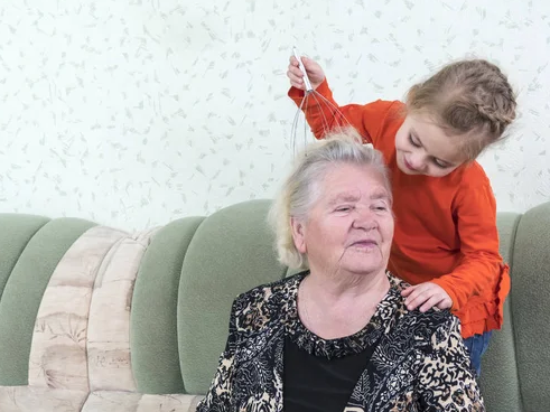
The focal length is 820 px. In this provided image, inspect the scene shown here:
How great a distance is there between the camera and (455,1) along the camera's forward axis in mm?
2157

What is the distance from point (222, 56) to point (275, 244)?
0.71 m

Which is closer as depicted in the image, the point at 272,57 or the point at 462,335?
the point at 462,335

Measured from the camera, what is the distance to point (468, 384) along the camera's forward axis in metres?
1.46

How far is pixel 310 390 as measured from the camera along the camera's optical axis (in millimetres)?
1560

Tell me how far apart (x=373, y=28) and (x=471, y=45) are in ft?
0.89

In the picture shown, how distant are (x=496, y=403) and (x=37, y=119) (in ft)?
5.56

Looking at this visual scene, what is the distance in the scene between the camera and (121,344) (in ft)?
7.05

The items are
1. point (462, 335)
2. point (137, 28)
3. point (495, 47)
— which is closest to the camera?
point (462, 335)

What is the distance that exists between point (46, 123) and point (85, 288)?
0.69 metres

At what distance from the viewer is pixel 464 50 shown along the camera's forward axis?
2.16 metres

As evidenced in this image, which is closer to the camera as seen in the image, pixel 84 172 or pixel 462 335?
pixel 462 335

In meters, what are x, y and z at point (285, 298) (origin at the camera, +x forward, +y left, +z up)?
(1.70, -0.02, -0.19)

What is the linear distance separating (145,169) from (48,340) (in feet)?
2.10

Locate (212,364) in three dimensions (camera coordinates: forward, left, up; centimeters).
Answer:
(203, 16, -39)

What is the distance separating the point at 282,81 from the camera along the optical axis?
7.82 feet

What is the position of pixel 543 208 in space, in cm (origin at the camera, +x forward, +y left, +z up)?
(194, -64, -1)

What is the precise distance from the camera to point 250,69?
7.89ft

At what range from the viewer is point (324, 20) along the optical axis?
2.30 metres

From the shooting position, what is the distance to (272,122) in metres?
2.39

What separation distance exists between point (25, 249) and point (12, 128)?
0.53 meters

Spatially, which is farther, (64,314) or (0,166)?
(0,166)

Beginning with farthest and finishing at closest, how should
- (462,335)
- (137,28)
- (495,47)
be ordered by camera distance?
(137,28) > (495,47) > (462,335)
